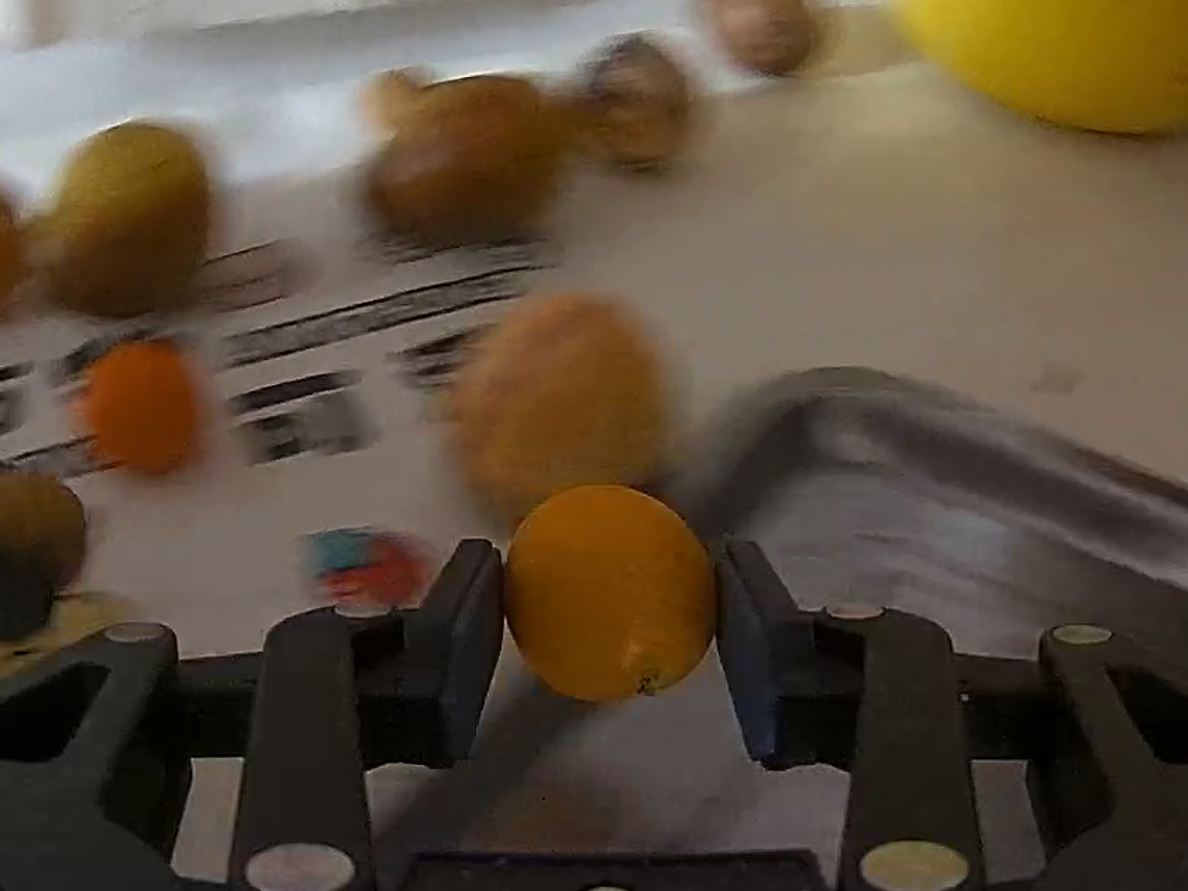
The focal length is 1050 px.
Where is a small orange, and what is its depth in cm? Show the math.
Position in the image: (608, 580)
Edge pixels: (609, 485), (609, 699)
Size in the image = 699 - 485 = 214 px
Physical size ≈ 3.1 cm
Depth = focal length · physical size / size in the image = 1050 · 3.1 / 214 = 15.2 cm
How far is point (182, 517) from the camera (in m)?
0.233
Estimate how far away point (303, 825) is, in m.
0.061
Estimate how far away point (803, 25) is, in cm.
42.9
